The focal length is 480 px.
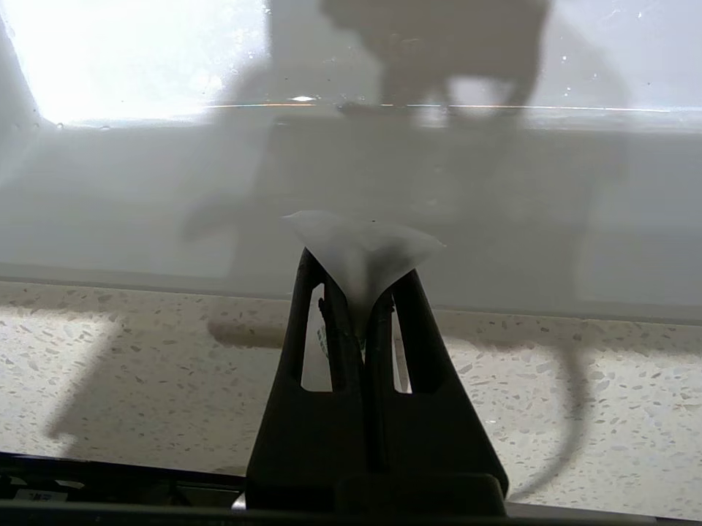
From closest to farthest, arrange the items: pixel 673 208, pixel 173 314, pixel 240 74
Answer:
pixel 173 314 → pixel 673 208 → pixel 240 74

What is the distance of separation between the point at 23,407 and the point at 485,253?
0.214 meters

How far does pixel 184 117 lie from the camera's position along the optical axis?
23.3cm

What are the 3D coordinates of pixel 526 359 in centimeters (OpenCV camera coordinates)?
(5.6, 3.1, 15.8)

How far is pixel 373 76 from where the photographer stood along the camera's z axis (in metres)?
0.223

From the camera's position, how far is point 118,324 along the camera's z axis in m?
0.162

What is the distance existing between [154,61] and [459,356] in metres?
0.188

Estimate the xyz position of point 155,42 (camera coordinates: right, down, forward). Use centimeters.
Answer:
(-8.9, -10.1, 21.0)

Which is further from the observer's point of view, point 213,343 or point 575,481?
point 575,481

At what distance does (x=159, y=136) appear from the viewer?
0.227 m

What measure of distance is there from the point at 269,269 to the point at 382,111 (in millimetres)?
107

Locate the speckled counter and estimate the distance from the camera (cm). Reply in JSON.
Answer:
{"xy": [66, 364], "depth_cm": 17.8}

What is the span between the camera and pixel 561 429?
0.614 ft

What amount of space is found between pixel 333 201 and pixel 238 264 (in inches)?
1.91

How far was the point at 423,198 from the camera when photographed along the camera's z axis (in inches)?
7.81

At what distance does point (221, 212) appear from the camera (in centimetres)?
19.3

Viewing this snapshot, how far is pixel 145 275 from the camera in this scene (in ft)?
0.559

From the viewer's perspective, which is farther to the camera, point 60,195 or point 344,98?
point 344,98
